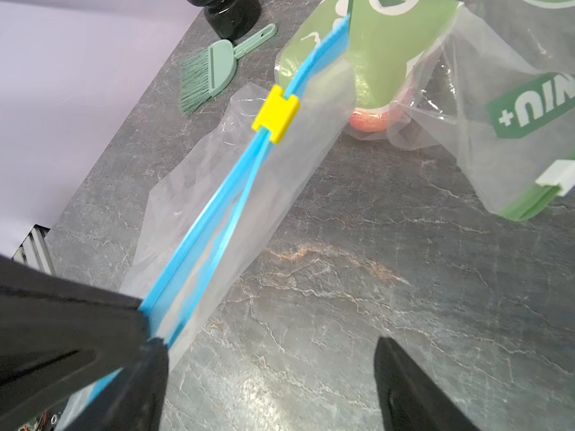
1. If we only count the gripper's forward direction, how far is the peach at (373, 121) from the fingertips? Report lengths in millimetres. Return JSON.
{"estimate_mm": 199}
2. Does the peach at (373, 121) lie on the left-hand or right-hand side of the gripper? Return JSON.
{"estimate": "right"}
